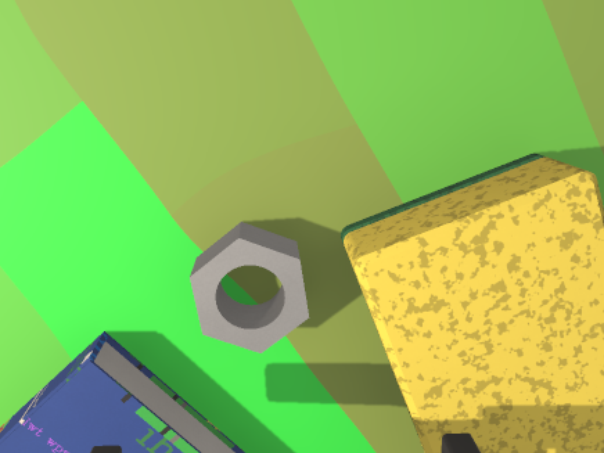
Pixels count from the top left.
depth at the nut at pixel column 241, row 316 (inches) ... 6.7
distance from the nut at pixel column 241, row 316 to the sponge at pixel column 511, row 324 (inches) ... 3.1
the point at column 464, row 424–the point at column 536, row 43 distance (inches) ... 4.4
